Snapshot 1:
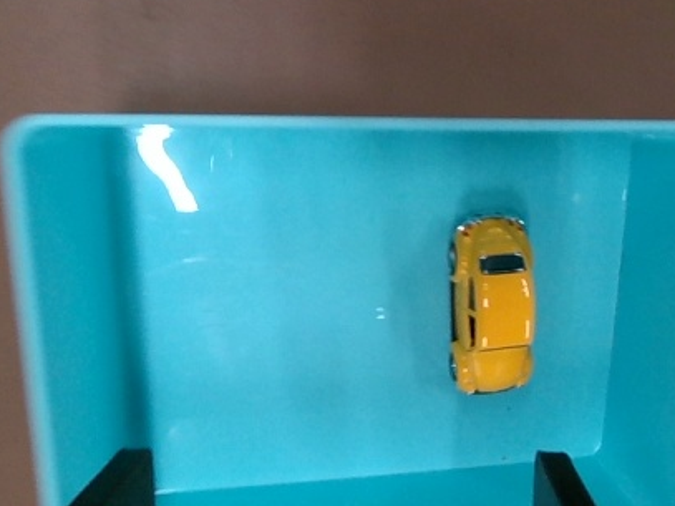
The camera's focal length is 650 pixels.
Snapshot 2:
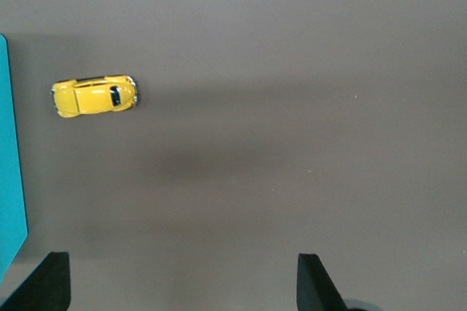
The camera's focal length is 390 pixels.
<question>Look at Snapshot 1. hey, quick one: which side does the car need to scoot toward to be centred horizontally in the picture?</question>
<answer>Left.</answer>
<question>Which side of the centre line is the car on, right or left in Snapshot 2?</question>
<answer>Left.</answer>
